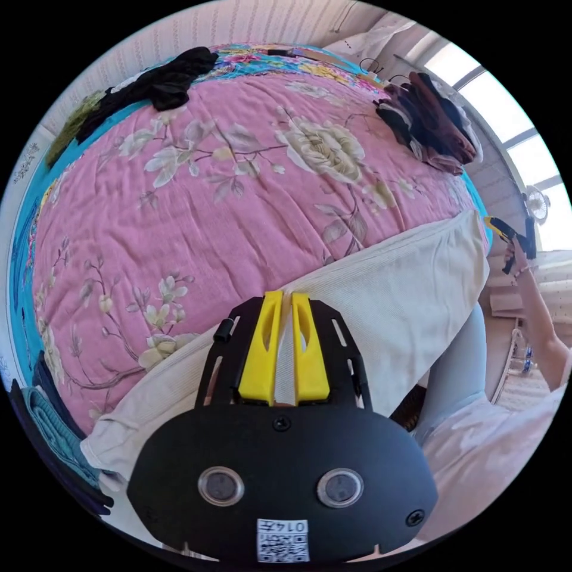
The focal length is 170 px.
Q1. Along the viewing direction, how far away is point x=230, y=154 (centimetres)? Just the number.
A1. 19.8

Q2. Given 10 centimeters, is point x=388, y=220 nearer the camera than that? Answer yes or no.
A2. no

Q3. So how far away from us is point x=198, y=260 in this picture (centimetres)? Just the number.
A3. 17.8

